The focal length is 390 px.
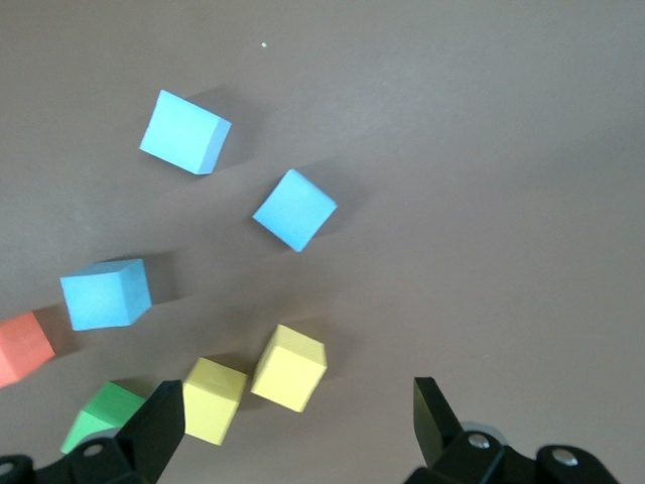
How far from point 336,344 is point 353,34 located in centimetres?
35.6

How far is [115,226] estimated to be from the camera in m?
0.449

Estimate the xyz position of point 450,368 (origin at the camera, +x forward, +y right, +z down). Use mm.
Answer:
(497, 161, 160)

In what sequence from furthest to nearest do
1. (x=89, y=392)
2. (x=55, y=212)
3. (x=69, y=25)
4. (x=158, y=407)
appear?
(x=89, y=392) → (x=55, y=212) → (x=69, y=25) → (x=158, y=407)

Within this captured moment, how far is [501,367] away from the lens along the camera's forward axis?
498 millimetres

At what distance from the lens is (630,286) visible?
48.0 cm

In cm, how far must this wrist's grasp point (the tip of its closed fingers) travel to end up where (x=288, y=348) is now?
27.1

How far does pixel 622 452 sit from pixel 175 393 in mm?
645

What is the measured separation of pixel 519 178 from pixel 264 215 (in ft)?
0.969

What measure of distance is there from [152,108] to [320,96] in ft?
0.606

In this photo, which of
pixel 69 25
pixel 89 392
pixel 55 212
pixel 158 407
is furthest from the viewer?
pixel 89 392

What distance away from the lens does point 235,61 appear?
416 mm

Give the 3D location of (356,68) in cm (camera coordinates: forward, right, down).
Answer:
(42.1, 3.4, -19.0)

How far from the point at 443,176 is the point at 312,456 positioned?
1.306 ft

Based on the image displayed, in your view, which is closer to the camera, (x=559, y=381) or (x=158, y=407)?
(x=158, y=407)

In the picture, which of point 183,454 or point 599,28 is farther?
point 183,454

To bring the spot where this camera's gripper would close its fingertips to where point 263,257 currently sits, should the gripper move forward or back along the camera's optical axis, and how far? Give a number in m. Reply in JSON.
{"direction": "forward", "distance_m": 0.297}

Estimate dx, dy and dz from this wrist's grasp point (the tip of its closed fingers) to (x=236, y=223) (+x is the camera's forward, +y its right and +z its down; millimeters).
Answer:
(288, -92, -83)

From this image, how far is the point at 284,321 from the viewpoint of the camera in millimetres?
477

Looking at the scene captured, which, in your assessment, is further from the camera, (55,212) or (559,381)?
(559,381)

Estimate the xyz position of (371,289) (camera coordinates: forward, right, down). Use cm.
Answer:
(47.2, 5.6, 5.6)

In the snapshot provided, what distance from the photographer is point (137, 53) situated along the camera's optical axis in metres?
0.412

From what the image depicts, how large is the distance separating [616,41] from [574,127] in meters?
0.096

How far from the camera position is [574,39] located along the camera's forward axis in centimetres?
42.0

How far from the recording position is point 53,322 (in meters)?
0.471

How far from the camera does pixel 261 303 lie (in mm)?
472

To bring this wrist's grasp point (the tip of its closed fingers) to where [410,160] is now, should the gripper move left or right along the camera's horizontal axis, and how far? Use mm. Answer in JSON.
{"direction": "right", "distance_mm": 108}
